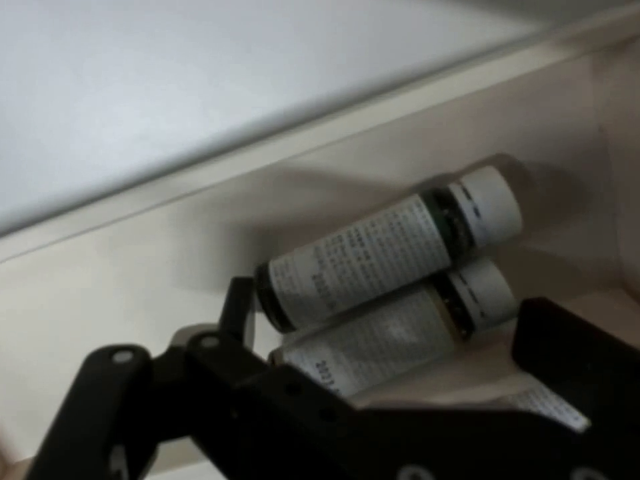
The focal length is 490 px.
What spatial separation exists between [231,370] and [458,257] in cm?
8.0

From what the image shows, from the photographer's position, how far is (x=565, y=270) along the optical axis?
0.17 meters

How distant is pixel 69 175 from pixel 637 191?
17.4 centimetres

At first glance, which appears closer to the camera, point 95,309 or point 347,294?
point 347,294

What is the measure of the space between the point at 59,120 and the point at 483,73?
0.13m

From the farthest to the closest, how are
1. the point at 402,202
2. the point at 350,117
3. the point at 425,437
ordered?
the point at 402,202 → the point at 350,117 → the point at 425,437

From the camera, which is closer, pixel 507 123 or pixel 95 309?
pixel 507 123

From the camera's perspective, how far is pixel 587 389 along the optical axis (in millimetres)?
95

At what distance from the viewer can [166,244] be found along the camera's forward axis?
16.3 cm

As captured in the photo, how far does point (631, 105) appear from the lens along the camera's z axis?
0.449 ft

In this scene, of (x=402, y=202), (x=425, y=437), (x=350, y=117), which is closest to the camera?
(x=425, y=437)

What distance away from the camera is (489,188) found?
143 mm

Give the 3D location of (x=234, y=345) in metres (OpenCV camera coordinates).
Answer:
(-0.020, 0.025, 0.113)

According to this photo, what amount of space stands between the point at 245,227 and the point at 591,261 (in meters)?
0.12

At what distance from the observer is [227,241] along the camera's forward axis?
6.40 inches

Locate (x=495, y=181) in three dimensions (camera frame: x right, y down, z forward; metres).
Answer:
(0.050, -0.017, 0.144)

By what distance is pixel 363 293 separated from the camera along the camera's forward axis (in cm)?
14.8

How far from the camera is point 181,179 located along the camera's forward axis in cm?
13.4

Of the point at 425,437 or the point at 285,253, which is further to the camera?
the point at 285,253

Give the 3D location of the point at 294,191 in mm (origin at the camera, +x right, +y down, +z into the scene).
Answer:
(-8, -16, 157)

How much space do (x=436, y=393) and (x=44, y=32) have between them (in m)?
0.16

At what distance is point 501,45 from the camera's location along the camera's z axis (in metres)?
0.14

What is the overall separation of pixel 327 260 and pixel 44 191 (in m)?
0.10
